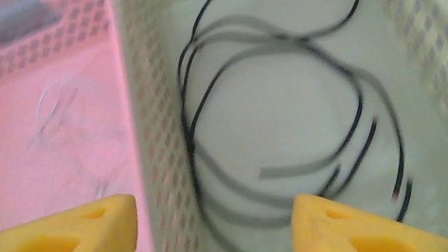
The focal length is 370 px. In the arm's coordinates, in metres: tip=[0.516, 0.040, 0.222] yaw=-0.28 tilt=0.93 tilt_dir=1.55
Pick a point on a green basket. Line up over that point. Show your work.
Green basket: pixel (145, 87)
Going straight down, the gripper lands at: (301, 232)
Gap right in the picture ~ -0.101 m
Gap up in the picture ~ 0.100 m
Picture right, in the arm's axes = (cos(yaw), sin(yaw)) = (cos(-0.28), sin(-0.28)) = (0.961, -0.276)
Picture up, in the arm's axes = (-sin(yaw), cos(yaw)) = (0.276, 0.961)
Move = gap right * picture right + gap up * picture up = -0.101 * (0.961, -0.276) + 0.100 * (0.276, 0.961) = (-0.069, 0.124) m
Target = tip + move = (0.516, 0.040) + (-0.069, 0.124) = (0.447, 0.164) m
Distance to move = sqrt((-0.069)**2 + 0.124**2) = 0.142 m
Lined up before moving (within 0.02 m)? 0.142 >= 0.02, so no
